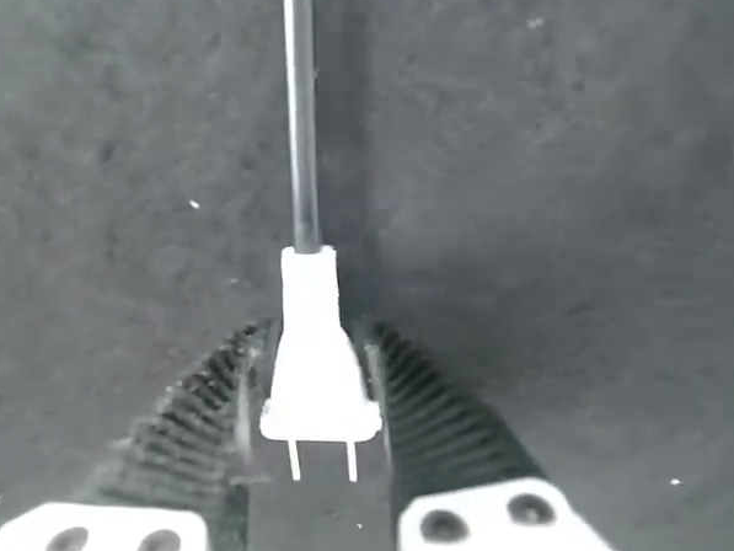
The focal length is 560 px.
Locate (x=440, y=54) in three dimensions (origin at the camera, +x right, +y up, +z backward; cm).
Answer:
(1.4, 4.1, -10.2)

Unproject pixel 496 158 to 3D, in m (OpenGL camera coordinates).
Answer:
(0.026, 0.023, -0.111)

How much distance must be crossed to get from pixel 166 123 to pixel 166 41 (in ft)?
0.05

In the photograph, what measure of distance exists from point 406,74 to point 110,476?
84 mm

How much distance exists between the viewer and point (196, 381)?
0.334 ft

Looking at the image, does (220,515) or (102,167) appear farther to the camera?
(102,167)

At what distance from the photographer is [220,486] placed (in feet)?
0.27

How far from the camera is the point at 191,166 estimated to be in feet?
0.36

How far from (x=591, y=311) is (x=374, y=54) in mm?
74

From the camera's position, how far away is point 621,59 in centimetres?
10.3

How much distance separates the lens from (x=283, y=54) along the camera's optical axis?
0.335 ft

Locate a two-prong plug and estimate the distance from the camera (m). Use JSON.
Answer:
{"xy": [315, 397], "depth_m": 0.116}

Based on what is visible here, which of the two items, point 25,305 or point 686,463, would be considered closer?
point 25,305

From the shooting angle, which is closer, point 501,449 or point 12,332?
point 501,449

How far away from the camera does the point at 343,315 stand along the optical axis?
5.02 inches

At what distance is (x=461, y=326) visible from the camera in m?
0.13

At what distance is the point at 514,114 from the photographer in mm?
107

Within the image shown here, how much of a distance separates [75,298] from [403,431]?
0.08 meters
